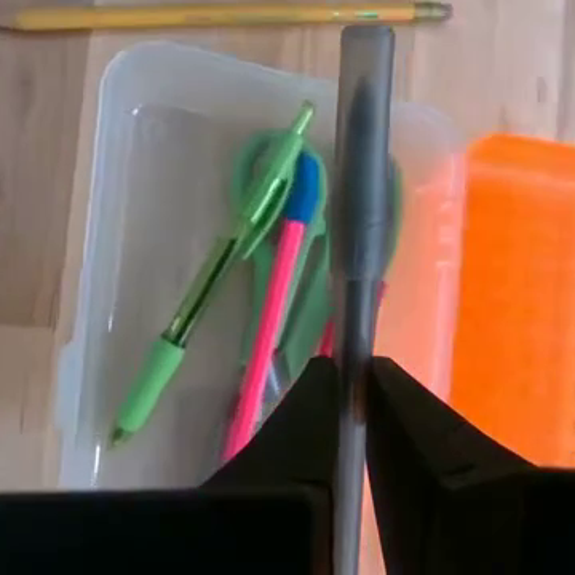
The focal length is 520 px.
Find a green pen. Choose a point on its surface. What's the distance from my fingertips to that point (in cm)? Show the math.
Where the fingertips would meet: pixel (346, 376), depth ≈ 10.9 cm
Green pen: pixel (232, 248), depth ≈ 18.5 cm
Ahead = object depth − fingertip depth = 18.5 − 10.9 = 7.6 cm
Right of the fingertips ≈ -3.3 cm
Down from the fingertips ≈ -3.3 cm
Total distance = √(ahead² + right² + down²) = √(7.6² + (-3.3)² + (-3.3)²) = 8.9 cm
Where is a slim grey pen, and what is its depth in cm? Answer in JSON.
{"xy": [363, 206], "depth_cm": 8.9}
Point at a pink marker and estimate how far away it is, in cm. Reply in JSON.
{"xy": [299, 208], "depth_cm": 18.9}
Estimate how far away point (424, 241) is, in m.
0.21
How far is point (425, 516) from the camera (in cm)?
6.2
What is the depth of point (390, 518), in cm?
7.7
